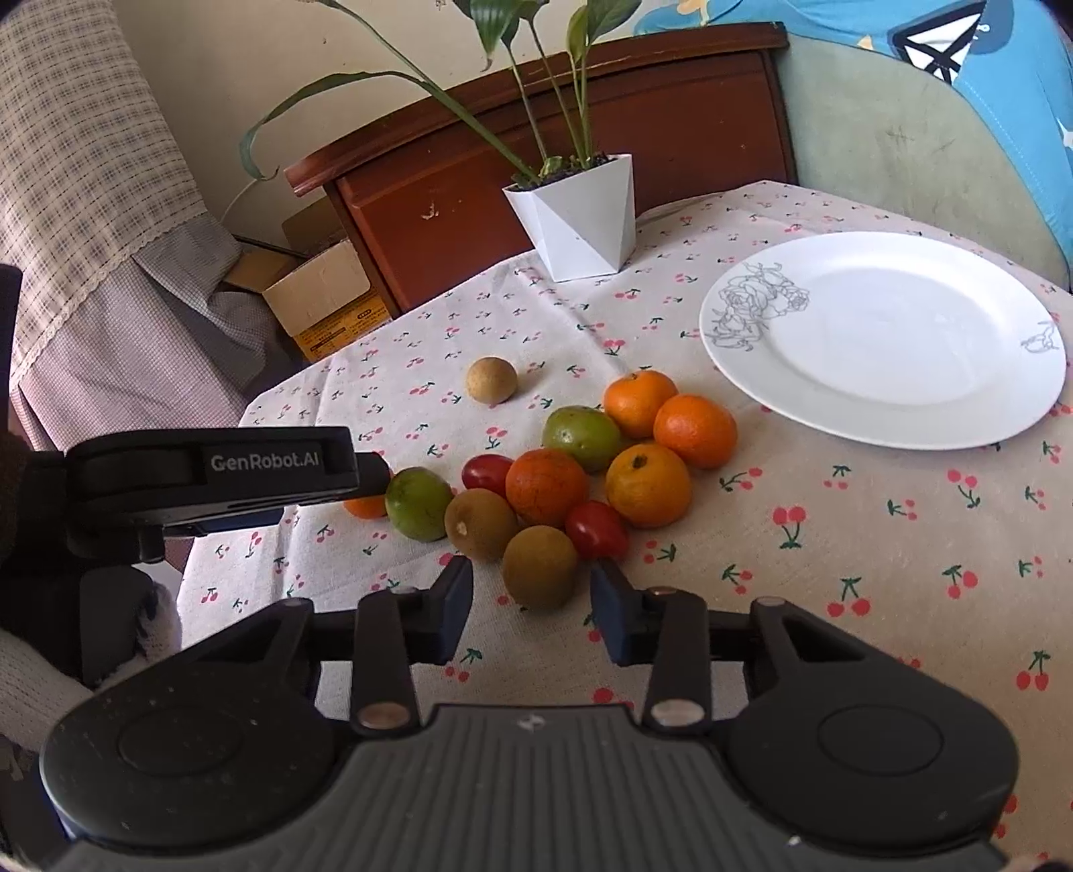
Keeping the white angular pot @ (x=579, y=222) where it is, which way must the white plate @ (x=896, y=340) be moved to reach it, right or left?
left

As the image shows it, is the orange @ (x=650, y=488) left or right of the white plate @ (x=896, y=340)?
left

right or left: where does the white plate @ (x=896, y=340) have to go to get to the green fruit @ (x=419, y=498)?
left

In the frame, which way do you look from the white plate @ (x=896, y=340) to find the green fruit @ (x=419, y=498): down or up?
down

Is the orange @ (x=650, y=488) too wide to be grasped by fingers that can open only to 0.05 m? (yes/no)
no

